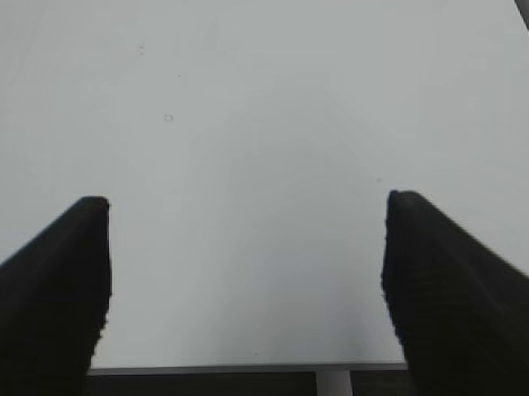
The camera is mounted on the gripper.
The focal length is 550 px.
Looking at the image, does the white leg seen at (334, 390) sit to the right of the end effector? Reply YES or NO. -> YES.
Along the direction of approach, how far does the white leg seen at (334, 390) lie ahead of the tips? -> About 152 millimetres.
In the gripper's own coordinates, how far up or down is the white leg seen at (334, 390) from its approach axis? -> Down 234 millimetres.
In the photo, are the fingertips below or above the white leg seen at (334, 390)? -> Above.
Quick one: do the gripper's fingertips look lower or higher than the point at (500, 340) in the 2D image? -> Higher.
